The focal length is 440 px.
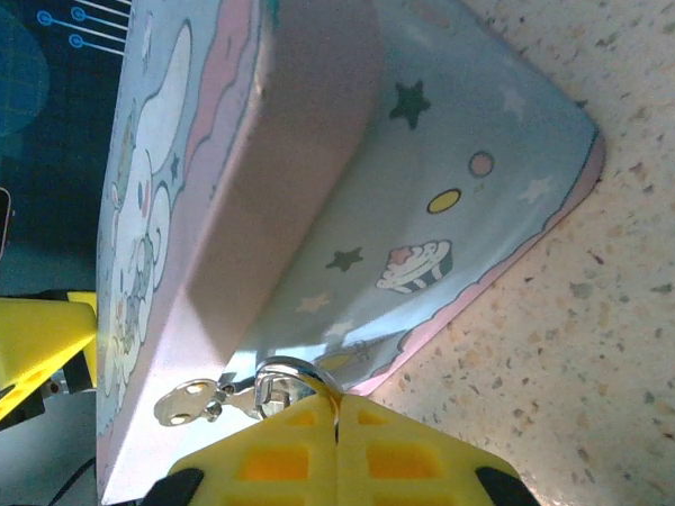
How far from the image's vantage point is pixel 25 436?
0.675m

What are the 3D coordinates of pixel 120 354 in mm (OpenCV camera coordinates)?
(-60, 28, 121)

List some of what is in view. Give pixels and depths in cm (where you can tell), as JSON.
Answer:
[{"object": "key", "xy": [185, 407], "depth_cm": 10.1}, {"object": "thin metal ring", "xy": [287, 378]}, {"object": "tin", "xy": [420, 129], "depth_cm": 6.2}, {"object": "speckled table", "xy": [600, 354], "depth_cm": 8.6}]

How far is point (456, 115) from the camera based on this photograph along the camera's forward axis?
65mm

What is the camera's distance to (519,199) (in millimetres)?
82

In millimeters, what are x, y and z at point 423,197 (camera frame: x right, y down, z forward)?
(14, -9, 72)

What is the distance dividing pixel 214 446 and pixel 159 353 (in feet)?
0.071

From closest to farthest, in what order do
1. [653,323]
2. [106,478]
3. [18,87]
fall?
[653,323]
[106,478]
[18,87]

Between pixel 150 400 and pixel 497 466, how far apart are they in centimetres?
7.1

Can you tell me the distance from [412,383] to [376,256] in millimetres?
64

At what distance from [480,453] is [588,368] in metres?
0.036

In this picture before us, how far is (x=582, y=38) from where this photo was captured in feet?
0.308

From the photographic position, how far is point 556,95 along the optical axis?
0.085 metres

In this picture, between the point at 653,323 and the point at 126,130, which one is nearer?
the point at 653,323

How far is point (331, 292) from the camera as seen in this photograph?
0.275 feet

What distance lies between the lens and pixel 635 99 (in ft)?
0.277

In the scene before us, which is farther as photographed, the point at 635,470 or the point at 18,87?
the point at 18,87

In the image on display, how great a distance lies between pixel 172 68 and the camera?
8.2cm
